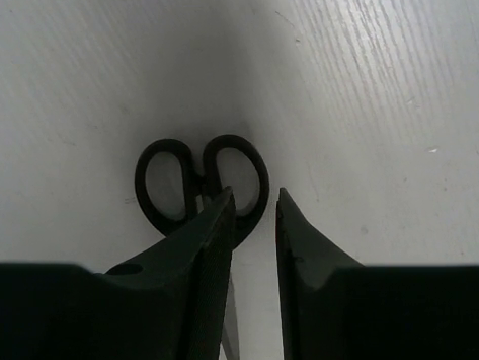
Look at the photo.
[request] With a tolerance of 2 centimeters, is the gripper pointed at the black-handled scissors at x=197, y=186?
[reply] No
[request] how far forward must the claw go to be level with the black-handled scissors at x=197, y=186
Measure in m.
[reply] The black-handled scissors at x=197, y=186 lies ahead of the gripper tips, along the gripper axis, by 0.027 meters.
